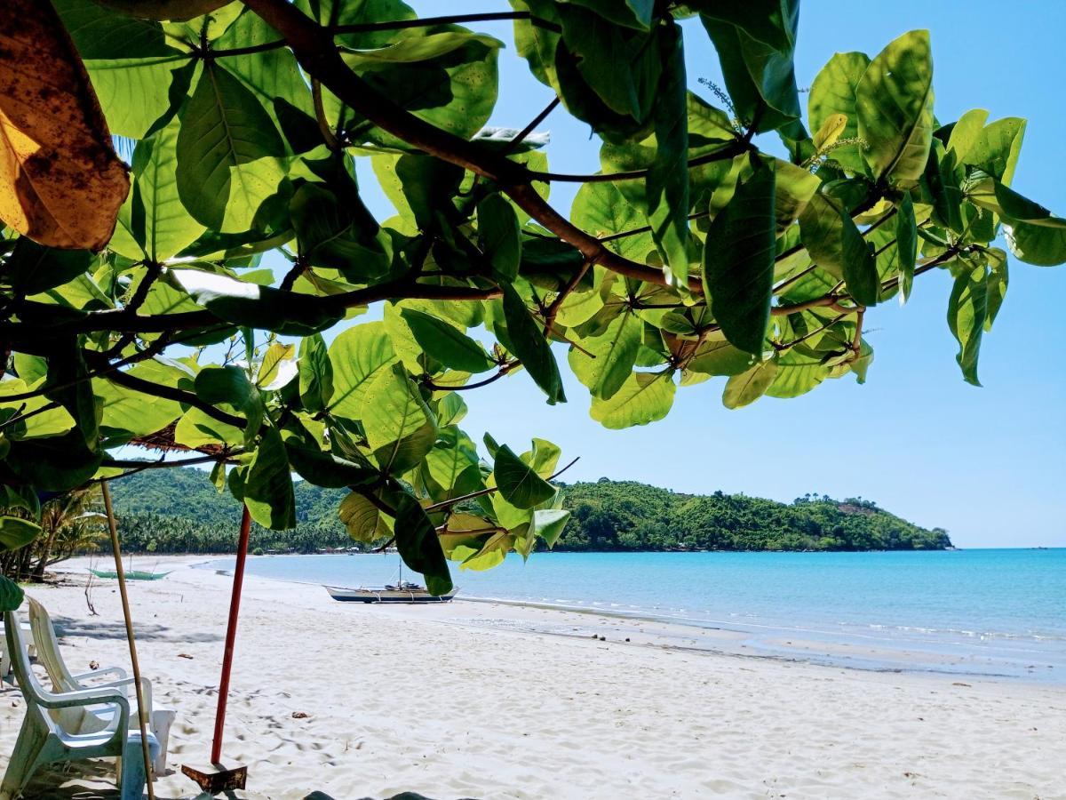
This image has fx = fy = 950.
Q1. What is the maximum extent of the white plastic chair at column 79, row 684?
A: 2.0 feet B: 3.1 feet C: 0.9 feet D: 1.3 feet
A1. B

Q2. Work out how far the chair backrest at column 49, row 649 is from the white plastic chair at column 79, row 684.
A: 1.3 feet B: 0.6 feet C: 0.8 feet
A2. C

